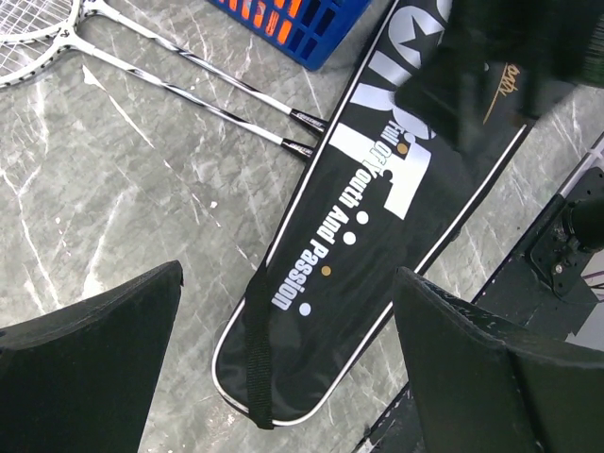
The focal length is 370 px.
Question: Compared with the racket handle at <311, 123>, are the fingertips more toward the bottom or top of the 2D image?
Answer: Bottom.

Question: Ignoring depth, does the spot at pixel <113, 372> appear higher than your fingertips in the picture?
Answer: No.

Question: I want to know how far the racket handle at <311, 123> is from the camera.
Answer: Approximately 14.7 inches.

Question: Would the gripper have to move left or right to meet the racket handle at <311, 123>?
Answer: Right.

